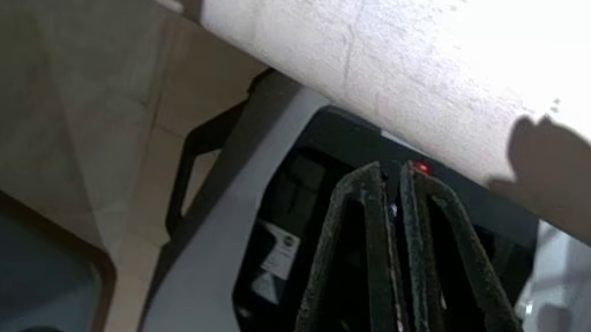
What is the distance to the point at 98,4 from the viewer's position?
1.316 metres

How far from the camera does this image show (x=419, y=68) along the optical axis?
0.251 meters

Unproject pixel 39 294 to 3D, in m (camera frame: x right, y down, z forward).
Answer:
(-0.446, 0.225, 1.292)

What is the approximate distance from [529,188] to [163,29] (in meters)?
1.084

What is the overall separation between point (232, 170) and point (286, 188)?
7.8 cm

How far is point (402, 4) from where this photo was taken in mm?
250

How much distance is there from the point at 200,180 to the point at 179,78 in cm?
33.9

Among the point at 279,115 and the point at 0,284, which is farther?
the point at 0,284

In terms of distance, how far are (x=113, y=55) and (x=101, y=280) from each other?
0.410m

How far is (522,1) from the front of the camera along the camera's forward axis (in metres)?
0.232

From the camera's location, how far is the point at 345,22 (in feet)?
0.853

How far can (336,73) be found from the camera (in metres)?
0.265

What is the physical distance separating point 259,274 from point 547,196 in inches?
27.65

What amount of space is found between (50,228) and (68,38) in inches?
14.71

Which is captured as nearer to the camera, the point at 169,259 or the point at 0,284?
the point at 169,259

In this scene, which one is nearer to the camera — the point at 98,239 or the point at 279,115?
the point at 279,115

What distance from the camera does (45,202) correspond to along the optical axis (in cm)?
146.1

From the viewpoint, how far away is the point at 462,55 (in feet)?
0.799

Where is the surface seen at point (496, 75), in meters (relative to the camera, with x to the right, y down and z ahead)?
(0.065, -0.029, 0.239)

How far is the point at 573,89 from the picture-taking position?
22.9 cm

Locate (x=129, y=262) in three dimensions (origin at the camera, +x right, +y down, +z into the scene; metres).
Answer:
(-0.308, 0.179, 1.378)
